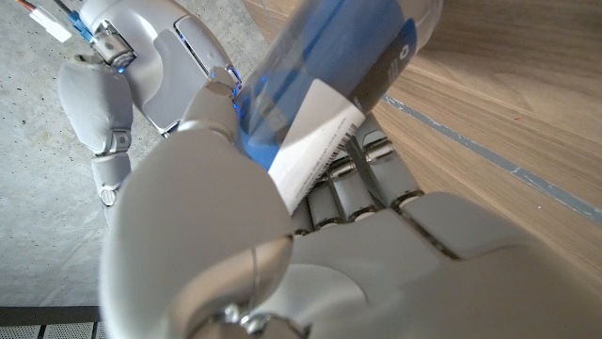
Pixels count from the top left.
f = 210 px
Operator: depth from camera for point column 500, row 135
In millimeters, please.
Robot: About 204 millimetres.
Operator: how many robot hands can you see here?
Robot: There are two robot hands in view.
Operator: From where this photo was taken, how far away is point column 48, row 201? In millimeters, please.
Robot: About 768 millimetres.
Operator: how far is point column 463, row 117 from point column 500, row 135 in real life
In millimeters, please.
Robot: About 37 millimetres.
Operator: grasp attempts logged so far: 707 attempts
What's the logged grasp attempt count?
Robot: 707 attempts
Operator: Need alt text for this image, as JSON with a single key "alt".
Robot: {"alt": "Grey robot hands, one gripping a blue and clear cylinder with a white label, beside wood-grain panels"}
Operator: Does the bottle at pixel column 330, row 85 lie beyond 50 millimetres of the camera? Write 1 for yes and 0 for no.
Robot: 1
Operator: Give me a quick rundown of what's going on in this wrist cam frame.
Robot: A grey robot hand is holding a clear and blue cylindrical container with a white barcoded label on it. A second robot hand is behind it at the upper left, with some wiring showing. The background is a speckled grey surface on one side and wood-grain panels on the other.
